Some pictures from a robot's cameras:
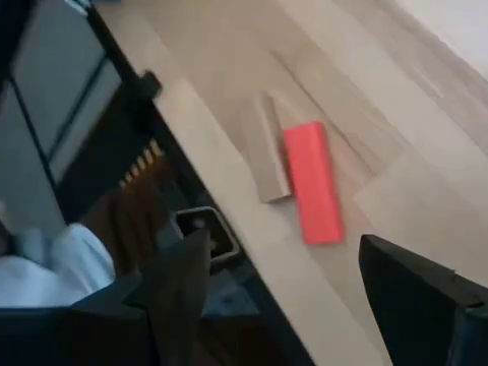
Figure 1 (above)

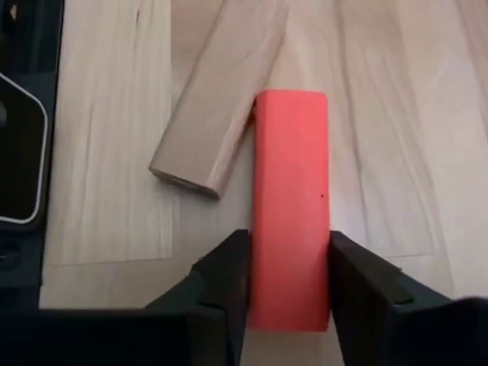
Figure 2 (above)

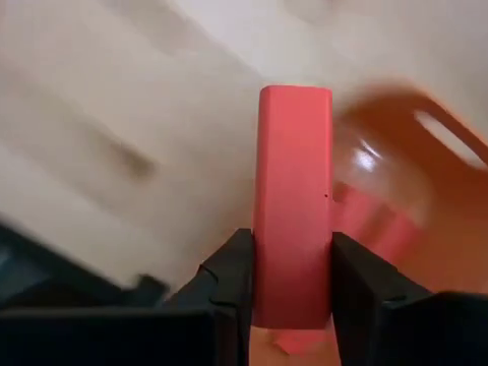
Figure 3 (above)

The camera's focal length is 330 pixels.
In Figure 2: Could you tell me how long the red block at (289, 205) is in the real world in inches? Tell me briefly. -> Roughly 2.8 inches at its longest.
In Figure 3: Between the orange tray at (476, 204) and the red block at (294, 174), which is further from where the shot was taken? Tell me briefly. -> The orange tray sits farther back.
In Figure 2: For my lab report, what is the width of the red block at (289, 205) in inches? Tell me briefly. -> That'd be about 0.9 inches.
